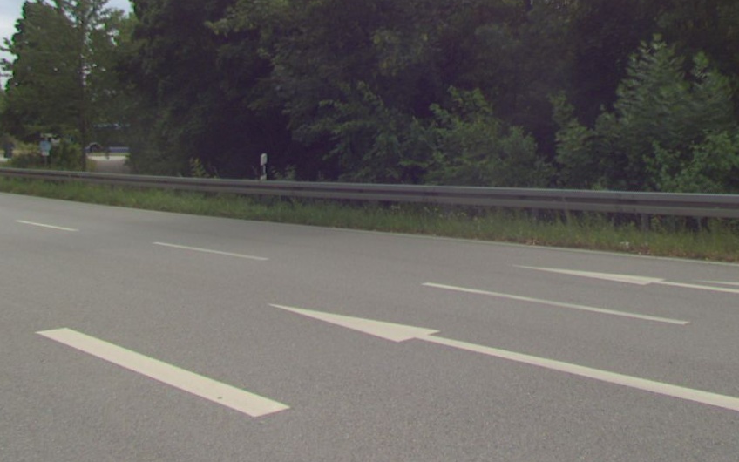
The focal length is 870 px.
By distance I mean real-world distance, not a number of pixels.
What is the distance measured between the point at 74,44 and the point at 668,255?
85.5 ft

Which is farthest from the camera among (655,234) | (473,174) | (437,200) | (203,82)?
(203,82)

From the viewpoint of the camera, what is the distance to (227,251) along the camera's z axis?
12.7m

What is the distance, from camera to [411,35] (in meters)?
17.7

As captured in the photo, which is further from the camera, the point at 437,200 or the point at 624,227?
the point at 437,200

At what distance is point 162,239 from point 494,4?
12065 millimetres

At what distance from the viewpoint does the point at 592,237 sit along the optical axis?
41.9ft

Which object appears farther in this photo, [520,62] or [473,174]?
[520,62]

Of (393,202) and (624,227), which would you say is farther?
(393,202)

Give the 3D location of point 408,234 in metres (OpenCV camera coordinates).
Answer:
(0.67, 0.05, 15.01)

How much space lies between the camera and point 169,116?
37.4 meters

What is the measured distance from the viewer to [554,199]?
13479mm

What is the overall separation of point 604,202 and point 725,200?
1.86m

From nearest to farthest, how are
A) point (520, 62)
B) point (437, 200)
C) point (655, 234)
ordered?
1. point (655, 234)
2. point (437, 200)
3. point (520, 62)

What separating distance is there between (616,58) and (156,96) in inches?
846

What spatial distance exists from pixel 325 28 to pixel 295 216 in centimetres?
419

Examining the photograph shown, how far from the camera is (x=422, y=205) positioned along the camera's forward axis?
1568cm

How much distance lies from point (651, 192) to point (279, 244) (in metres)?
5.82

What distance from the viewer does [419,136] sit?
1721 centimetres

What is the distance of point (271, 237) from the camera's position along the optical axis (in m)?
15.0

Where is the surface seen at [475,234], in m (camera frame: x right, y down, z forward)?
(1.70, 0.05, 13.99)

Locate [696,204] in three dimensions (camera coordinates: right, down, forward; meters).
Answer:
(4.45, -0.35, 11.76)

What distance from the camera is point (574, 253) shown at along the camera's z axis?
12082 millimetres
